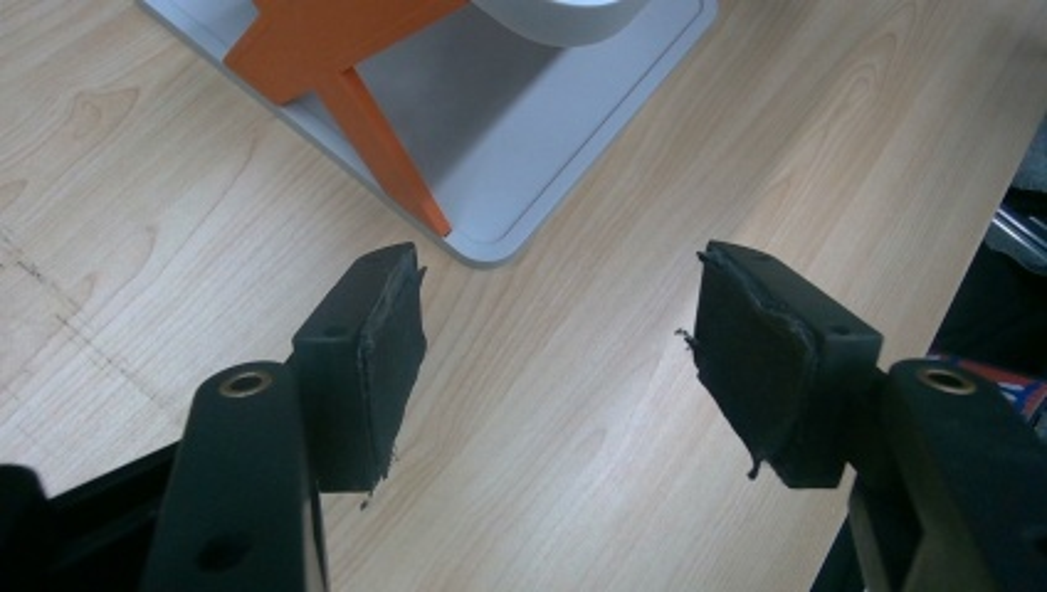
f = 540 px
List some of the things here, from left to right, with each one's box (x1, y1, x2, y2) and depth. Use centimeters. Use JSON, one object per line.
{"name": "gray plastic tray", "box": [138, 0, 716, 266], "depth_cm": 29.2}
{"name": "orange plastic stand", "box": [225, 0, 467, 237], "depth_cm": 20.6}

